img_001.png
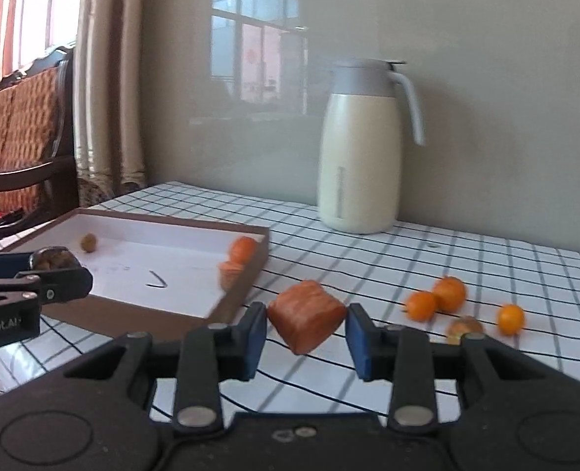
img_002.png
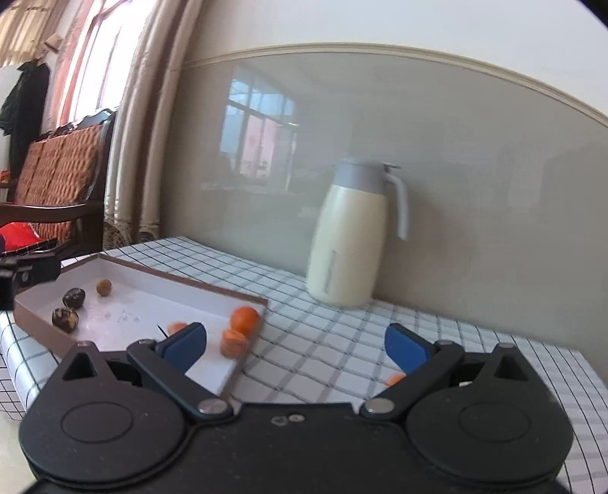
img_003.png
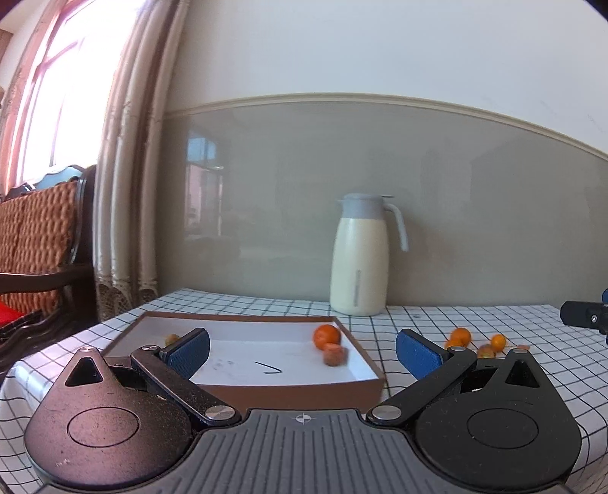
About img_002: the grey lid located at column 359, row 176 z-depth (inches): 18.6
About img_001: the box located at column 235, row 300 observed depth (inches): 14.3
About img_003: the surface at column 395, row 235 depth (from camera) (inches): 28.0
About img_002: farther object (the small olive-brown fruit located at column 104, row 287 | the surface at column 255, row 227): surface at column 255, row 227
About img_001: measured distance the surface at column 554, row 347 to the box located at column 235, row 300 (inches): 13.1
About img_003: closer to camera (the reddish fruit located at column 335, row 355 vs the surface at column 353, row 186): reddish fruit located at column 335, row 355
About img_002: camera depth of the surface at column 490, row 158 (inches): 17.9
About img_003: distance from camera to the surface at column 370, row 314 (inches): 24.6
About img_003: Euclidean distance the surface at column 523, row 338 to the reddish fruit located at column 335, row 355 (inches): 16.4
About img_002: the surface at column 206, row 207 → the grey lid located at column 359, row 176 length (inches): 18.2
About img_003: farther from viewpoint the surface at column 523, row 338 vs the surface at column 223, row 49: surface at column 223, row 49
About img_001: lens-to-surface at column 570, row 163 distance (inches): 18.8
